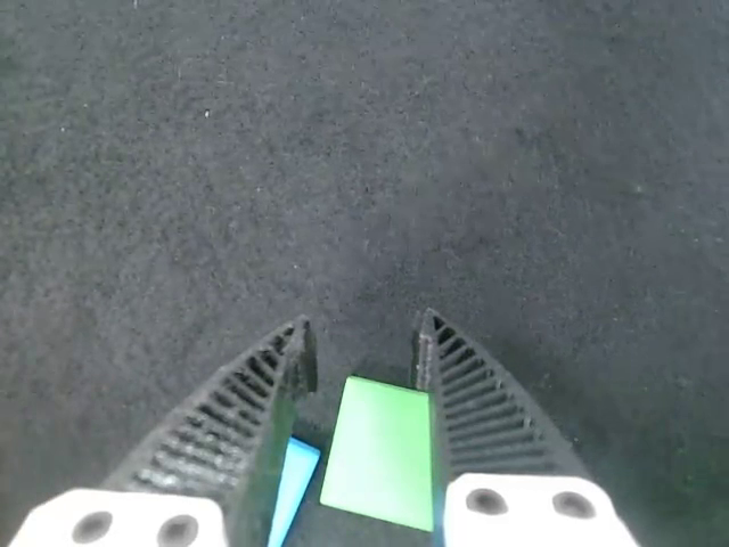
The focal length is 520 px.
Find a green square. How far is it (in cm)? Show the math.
Pixel: (382, 455)
Edge pixels: (374, 518), (404, 389)
Span in pixels = sqrt((404 - 374)**2 + (518 - 389)**2) = 132 px
Actual span ~ 3.5 cm
Depth = focal length * actual span / span in pixels = 520 * 3.5 / 132 = 13.8 cm
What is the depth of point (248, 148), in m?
0.168
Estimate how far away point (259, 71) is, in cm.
17.2
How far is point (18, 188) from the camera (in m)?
0.172
